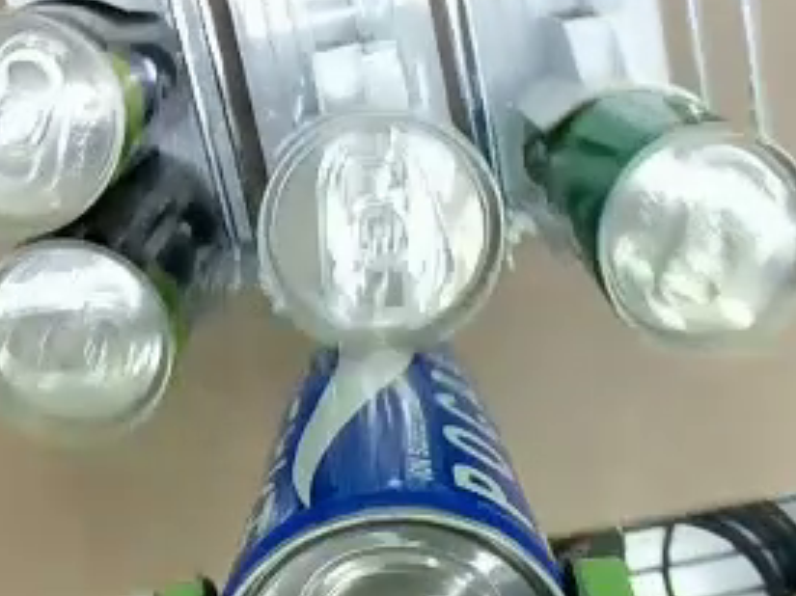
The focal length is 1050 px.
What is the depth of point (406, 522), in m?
0.130
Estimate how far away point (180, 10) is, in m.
0.331
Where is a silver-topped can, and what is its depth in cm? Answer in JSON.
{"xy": [380, 230], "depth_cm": 21.3}
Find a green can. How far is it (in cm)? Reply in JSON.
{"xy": [699, 224], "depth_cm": 21.7}
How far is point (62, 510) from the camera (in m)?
0.413
